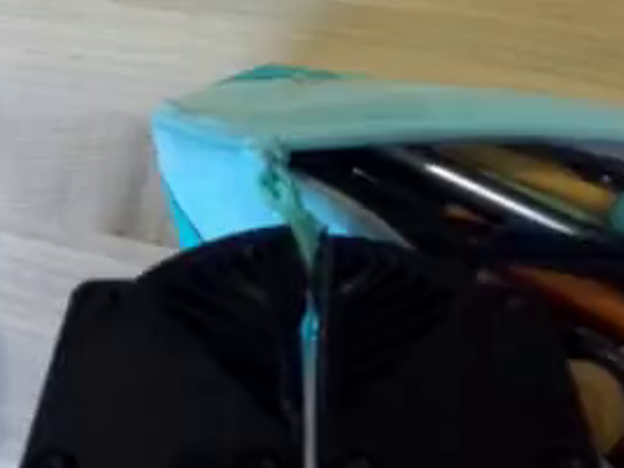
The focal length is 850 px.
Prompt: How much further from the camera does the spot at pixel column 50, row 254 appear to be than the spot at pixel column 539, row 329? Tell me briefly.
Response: 0.171 metres more distance.

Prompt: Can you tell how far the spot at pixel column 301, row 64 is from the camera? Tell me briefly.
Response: Depth: 0.320 metres.

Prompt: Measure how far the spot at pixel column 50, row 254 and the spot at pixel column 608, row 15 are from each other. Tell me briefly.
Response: About 0.227 metres.

